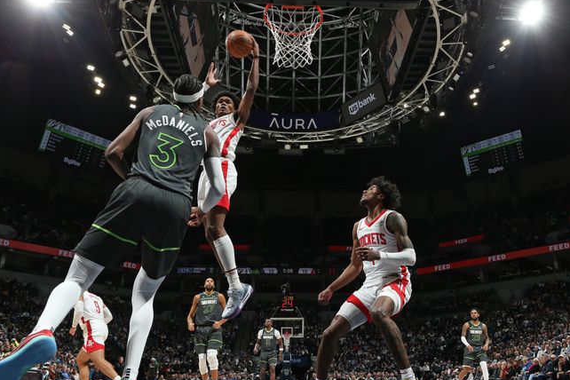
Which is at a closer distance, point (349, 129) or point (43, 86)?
point (349, 129)

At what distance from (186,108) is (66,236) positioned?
29.9 metres

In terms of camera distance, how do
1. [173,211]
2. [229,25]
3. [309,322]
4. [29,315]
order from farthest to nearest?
[309,322] > [29,315] > [229,25] > [173,211]

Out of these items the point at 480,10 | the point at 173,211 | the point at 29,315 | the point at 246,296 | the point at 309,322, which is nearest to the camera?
the point at 173,211

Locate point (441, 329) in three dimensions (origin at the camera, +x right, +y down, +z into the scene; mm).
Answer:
(8939, 7970, 28503)

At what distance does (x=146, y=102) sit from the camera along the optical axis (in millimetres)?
19409

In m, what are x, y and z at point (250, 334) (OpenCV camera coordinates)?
(-2.05, 8.72, 30.50)

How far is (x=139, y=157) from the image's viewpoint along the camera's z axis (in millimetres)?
3285

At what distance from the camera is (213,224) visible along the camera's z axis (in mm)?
5304

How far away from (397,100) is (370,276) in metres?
13.4

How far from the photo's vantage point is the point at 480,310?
96.5ft

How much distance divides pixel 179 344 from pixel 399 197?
2561cm

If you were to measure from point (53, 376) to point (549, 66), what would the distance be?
24.5 meters

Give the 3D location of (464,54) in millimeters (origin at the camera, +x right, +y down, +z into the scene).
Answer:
(5297, -3986, 14632)

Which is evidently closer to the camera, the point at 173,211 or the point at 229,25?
the point at 173,211

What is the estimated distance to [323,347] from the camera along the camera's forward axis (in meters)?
4.76

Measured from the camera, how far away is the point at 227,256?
5347 millimetres

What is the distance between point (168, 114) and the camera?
11.3 feet

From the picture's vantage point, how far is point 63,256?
29.1m

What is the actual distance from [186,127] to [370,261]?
2255 millimetres

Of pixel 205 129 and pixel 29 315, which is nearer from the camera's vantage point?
pixel 205 129

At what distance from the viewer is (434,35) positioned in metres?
13.8

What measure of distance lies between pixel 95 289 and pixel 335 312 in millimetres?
14916
